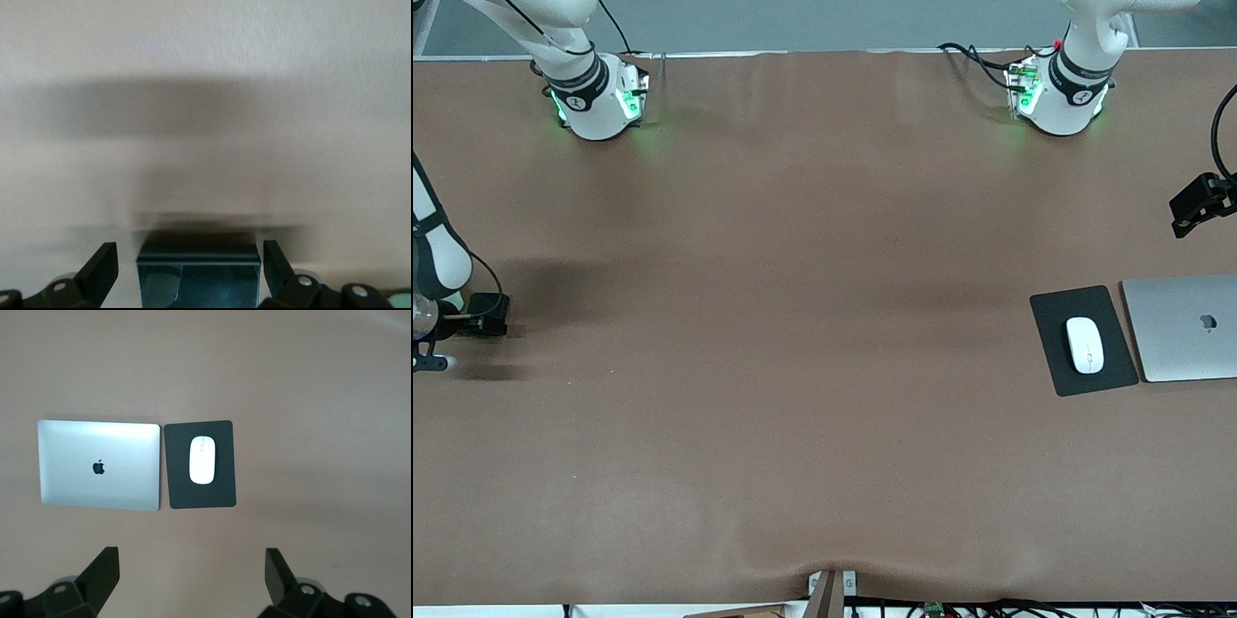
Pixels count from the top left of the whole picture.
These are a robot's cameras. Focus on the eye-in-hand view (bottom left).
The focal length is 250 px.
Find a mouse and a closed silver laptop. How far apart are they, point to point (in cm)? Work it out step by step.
Mouse: at (202, 459), depth ≈ 57.6 cm
Closed silver laptop: at (99, 465), depth ≈ 60.3 cm
Offset in the image plane ≈ 25.1 cm
Depth offset = 60.3 − 57.6 = 2.7 cm
Straight-line distance = √(offset in the image plane² + depth offset²) = √(25.1² + 2.7²) = 25.2 cm
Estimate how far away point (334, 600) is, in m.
0.11
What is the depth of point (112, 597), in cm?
65.6
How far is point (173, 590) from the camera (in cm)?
64.4
